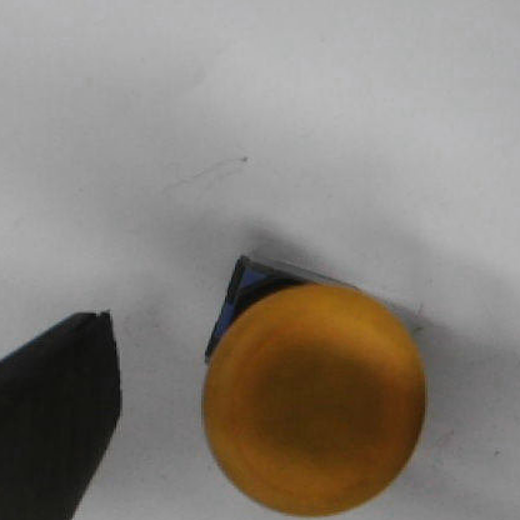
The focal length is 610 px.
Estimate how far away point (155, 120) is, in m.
0.17
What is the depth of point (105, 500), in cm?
17.1
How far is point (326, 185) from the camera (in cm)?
17.9
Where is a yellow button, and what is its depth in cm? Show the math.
Pixel: (315, 390)
Edge pixels: (204, 400), (424, 400)
Apparent size = 424 - 204 = 220 px
Physical size: about 3.8 cm
Distance from the camera = focal length * physical size / apparent size = 610 * 3.8 / 220 = 10.5 cm
